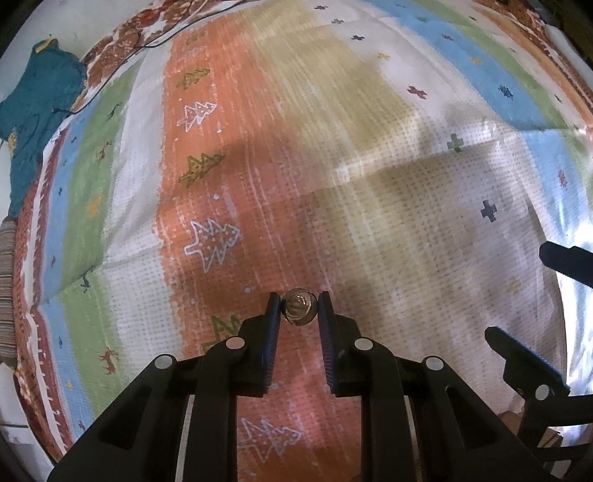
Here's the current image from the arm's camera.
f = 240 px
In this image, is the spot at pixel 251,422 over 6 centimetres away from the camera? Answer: Yes
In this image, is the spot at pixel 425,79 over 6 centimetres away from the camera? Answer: Yes
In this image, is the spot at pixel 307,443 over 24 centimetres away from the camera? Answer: No
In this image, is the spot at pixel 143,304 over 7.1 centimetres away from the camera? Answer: Yes
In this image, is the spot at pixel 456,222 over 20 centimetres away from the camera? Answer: No
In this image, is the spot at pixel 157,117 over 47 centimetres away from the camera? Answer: No
